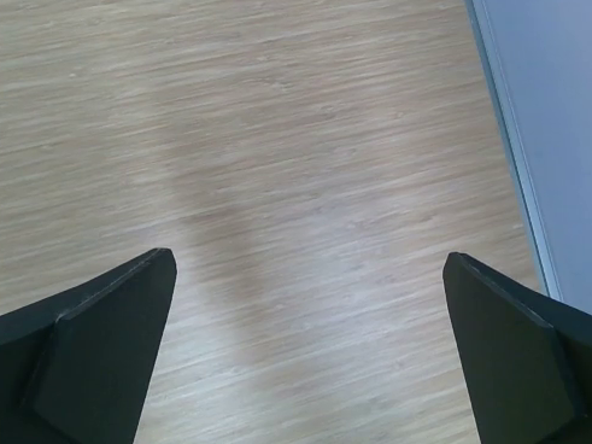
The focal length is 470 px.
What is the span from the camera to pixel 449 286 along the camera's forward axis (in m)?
0.15

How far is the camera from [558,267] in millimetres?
417

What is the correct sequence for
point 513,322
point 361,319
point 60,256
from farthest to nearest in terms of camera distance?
point 361,319, point 60,256, point 513,322

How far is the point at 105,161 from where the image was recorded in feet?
1.17

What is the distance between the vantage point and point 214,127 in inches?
14.50

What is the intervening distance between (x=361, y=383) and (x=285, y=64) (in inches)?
10.33

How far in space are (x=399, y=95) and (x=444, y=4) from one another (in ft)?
0.31

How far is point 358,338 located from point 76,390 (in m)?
0.31

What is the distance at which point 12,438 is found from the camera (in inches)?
2.98

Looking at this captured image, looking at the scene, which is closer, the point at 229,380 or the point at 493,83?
the point at 229,380

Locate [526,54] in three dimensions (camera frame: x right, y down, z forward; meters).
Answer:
(0.196, -0.142, 0.386)

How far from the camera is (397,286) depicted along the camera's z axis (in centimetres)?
38.5

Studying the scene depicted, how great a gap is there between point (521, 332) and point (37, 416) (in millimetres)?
91

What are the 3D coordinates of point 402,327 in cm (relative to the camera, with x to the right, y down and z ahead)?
(8.7, 8.6, 38.5)

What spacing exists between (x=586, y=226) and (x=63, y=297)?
0.40 metres

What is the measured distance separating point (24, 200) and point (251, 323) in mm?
189

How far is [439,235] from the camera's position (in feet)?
1.28

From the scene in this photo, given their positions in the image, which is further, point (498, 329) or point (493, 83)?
point (493, 83)

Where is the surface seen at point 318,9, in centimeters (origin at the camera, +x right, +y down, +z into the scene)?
(1.9, -17.6, 38.3)

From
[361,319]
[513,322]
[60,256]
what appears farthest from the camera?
[361,319]

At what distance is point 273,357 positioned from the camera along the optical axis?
1.211 ft

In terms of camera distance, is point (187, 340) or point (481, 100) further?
point (481, 100)

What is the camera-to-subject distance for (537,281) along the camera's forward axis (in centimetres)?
40.3
